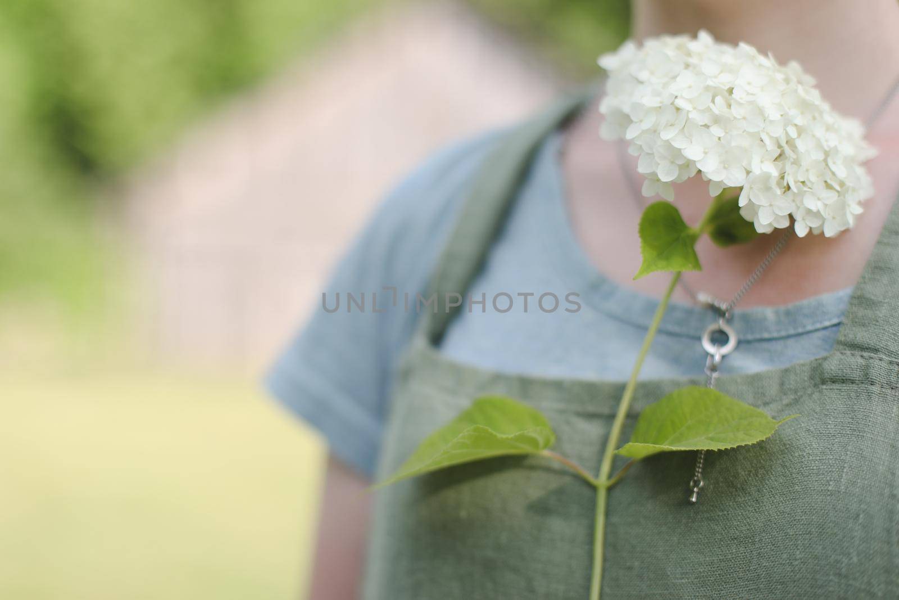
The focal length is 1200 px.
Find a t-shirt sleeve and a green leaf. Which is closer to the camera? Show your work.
T-shirt sleeve: pixel (368, 337), depth ≈ 80.1 cm
Green leaf: pixel (697, 424), depth ≈ 56.4 cm
Comparison: 56.4 < 80.1
Answer: green leaf
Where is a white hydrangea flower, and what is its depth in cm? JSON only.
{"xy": [736, 131], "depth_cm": 55.9}
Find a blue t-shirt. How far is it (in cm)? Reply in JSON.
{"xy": [502, 307], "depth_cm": 71.1}
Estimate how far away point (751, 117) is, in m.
0.560
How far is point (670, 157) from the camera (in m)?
0.566
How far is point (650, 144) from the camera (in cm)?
57.1
